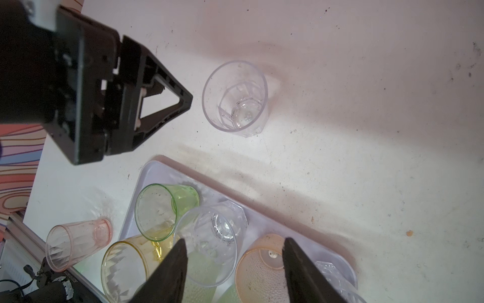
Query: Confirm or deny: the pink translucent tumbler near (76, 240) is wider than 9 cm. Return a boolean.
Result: false
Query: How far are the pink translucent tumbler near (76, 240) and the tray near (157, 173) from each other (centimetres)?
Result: 17.9
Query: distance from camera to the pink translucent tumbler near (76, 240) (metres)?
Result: 0.312
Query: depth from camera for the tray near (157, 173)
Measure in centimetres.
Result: 34.0
